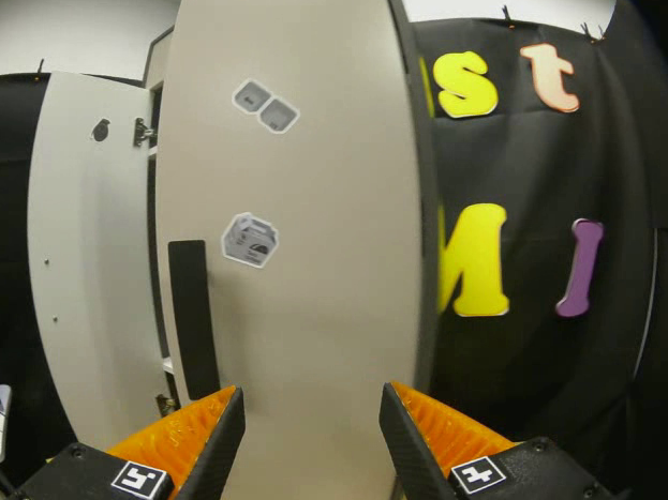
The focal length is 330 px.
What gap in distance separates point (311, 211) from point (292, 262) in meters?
0.065

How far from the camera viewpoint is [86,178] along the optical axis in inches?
16.05

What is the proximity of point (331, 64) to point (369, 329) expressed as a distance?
35.5cm

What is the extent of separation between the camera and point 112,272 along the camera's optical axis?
462mm

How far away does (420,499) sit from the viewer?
6.9 centimetres

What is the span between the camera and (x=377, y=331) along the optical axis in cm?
33.1

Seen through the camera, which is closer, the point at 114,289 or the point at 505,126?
the point at 114,289

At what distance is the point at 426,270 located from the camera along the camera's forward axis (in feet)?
1.085

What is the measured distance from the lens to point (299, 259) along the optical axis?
34.4 centimetres

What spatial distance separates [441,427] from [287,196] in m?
0.297

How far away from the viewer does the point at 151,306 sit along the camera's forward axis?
0.534 meters

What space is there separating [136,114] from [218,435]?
0.641m

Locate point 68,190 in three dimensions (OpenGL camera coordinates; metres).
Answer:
(-0.423, 0.127, -0.377)

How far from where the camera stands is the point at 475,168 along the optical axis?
766 mm

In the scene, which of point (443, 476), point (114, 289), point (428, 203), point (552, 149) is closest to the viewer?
point (443, 476)

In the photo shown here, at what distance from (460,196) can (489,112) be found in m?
0.304

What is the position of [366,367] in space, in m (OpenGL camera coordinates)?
(0.038, -0.145, -0.335)

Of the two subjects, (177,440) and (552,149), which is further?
(552,149)

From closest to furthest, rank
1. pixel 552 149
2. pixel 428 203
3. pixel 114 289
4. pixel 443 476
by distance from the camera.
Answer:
pixel 443 476 < pixel 428 203 < pixel 114 289 < pixel 552 149

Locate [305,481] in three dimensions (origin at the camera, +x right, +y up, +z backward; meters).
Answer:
(-0.032, -0.383, -0.355)

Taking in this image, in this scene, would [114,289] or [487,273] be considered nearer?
[114,289]

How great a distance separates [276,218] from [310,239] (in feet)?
0.147

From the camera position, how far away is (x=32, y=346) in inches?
12.13
